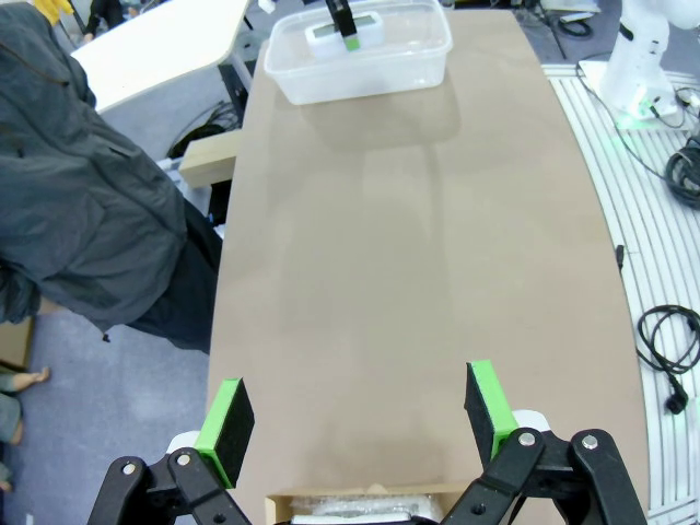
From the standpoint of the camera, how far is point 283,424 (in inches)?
19.25

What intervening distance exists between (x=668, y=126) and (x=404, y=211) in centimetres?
72.3

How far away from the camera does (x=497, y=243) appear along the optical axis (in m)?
0.533

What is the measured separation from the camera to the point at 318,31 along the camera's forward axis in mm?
616

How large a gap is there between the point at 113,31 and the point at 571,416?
1.838m

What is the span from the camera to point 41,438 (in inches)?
60.43

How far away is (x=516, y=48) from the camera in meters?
0.683

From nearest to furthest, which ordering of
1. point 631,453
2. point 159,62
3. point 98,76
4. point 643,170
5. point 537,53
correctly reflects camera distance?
point 631,453
point 643,170
point 159,62
point 98,76
point 537,53

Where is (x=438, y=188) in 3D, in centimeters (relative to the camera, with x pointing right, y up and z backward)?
(12.9, 12.1, -58.5)

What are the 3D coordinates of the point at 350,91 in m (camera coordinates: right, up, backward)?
(-0.005, 0.321, -0.672)

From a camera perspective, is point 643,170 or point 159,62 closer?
point 643,170

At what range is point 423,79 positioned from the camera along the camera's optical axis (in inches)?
25.40

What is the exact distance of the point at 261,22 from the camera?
2.391 meters

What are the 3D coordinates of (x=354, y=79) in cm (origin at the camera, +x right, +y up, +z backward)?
(0.3, 32.9, -63.8)

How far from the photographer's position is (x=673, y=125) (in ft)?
2.229

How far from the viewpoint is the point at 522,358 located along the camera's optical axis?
0.466m

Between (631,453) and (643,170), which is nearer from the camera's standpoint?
(631,453)

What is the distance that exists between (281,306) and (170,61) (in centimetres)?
82.3

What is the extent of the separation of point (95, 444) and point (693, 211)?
2345 mm

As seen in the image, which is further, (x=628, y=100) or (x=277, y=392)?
(x=628, y=100)

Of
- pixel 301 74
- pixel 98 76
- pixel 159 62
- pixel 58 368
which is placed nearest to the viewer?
pixel 301 74

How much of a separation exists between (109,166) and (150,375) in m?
1.304

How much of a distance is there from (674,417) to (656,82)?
0.702 m
